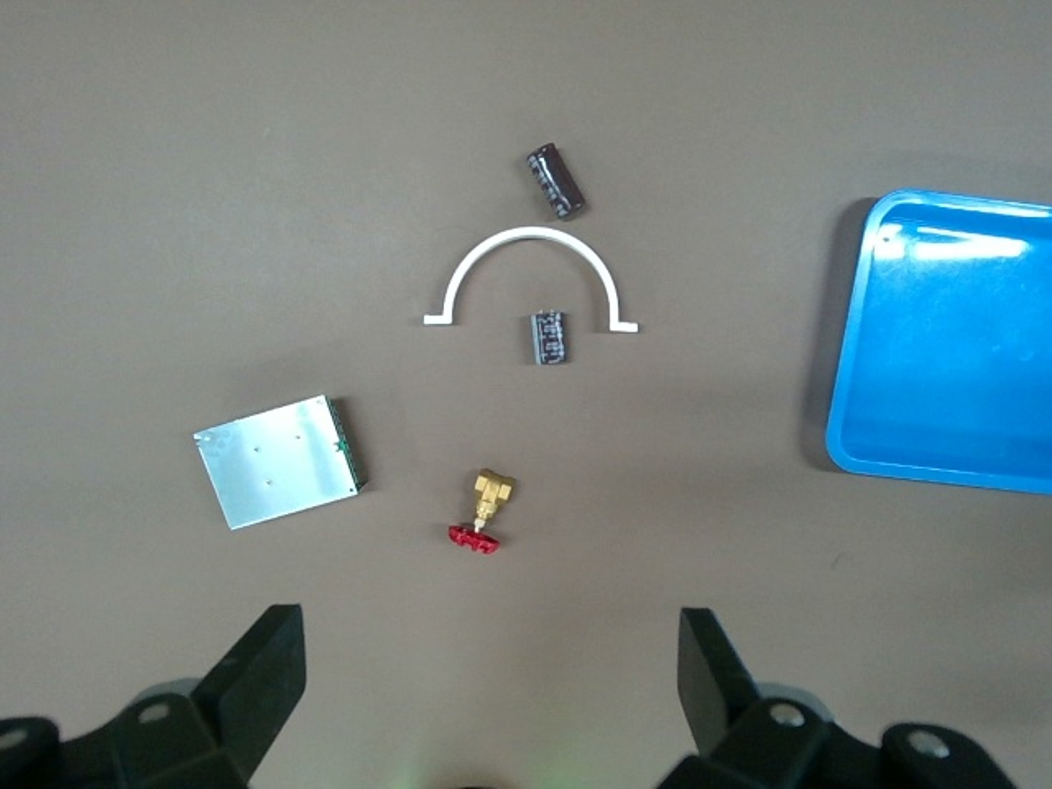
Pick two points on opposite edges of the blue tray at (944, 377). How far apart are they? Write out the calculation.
Real size: about 26.3 cm
Opposite edges: (937, 480), (967, 197)
Size in pixels = sqrt((967 - 937)^2 + (480 - 197)^2) = 285 px
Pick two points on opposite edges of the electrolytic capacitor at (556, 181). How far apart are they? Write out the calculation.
Real size: about 6.4 cm
Opposite edges: (539, 150), (575, 214)
Size in pixels = sqrt((575 - 539)^2 + (214 - 150)^2) = 73 px
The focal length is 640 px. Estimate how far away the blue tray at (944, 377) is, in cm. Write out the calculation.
Depth = focal length * real size / size in pixels = 640 * 26.3 / 285 = 59.1 cm
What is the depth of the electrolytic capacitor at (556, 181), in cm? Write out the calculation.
Depth = focal length * real size / size in pixels = 640 * 6.4 / 73 = 56.1 cm
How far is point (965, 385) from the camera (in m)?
0.63
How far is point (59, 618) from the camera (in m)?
0.65
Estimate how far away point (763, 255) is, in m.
0.60
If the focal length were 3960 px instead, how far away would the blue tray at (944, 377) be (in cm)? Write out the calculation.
Depth = focal length * real size / size in pixels = 3960 * 26.3 / 285 = 365.4 cm
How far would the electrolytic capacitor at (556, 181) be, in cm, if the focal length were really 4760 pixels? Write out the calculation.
Depth = focal length * real size / size in pixels = 4760 * 6.4 / 73 = 417.3 cm
